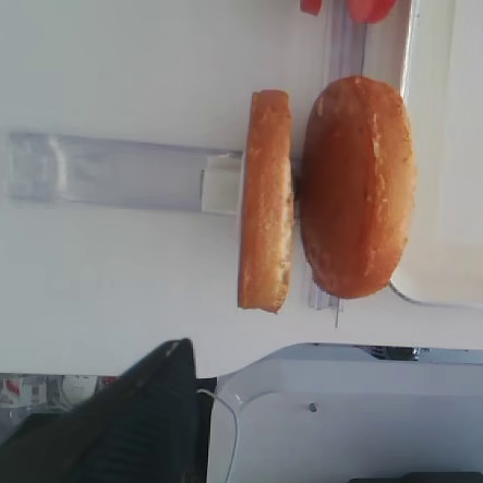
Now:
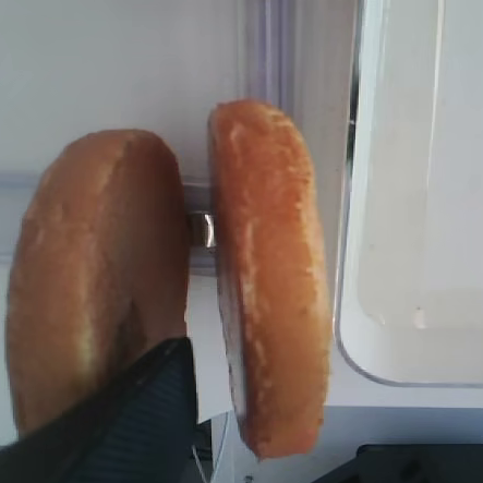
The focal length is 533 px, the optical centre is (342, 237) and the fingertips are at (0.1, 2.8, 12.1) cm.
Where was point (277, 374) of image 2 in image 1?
[390, 195]
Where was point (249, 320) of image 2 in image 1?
[377, 163]
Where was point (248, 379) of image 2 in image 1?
[372, 201]
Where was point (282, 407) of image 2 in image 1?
[389, 220]
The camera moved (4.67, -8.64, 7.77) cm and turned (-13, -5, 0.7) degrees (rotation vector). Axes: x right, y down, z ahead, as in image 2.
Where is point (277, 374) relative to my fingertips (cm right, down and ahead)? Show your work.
Same point in image 1: (390, 195)
Lens distortion: small
Corrected for the turn = (390, 195) rotated by (13, 5, -0.7) degrees = (440, 67)
Parallax in y = 67 − 374 = -307 px
Pixels from centre = 67 − 237 = -170 px
Depth = (focal length × move down − pixels from centre × move ahead) ÷ parallax = (533 × (-8.64) − (-170) × 7.77) ÷ (-307) = (-4605.12 − (-1320.9)) ÷ (-307) = -3284.22 ÷ (-307) = 10.7 cm
Right of the camera = (x − centre x) × depth ÷ focal length = (277 − 342) × 10.7 ÷ 533 = -1.3 cm
Down from the camera = (y − centre y) × depth ÷ focal length = (374 − 237) × 10.7 ÷ 533 = 2.8 cm
Offset = (right, down, depth) − fingertips = (-1.3, 2.8, 10.7) − (0.1, 2.8, 12.1) = (-1.4, 0.0, -1.4) cm
Between the fingers? yes
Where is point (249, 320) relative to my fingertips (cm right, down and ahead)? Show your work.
Same point in image 1: (377, 163)
Lens distortion: small
Corrected for the turn = (377, 163) rotated by (13, 5, -0.7) degrees = (426, 31)
Parallax in y = 31 − 320 = -289 px
Pixels from centre = 31 − 237 = -206 px
Depth = (focal length × move down − pixels from centre × move ahead) ÷ parallax = (533 × (-8.64) − (-206) × 7.77) ÷ (-289) = (-4605.12 − (-1600.62)) ÷ (-289) = -3004.5 ÷ (-289) = 10.4 cm
Right of the camera = (x − centre x) × depth ÷ focal length = (249 − 342) × 10.4 ÷ 533 = -1.8 cm
Down from the camera = (y − centre y) × depth ÷ focal length = (320 − 237) × 10.4 ÷ 533 = 1.6 cm
Offset = (right, down, depth) − fingertips = (-1.8, 1.6, 10.4) − (0.1, 2.8, 12.1) = (-1.9, -1.2, -1.7) cm
Between the fingers? maybe
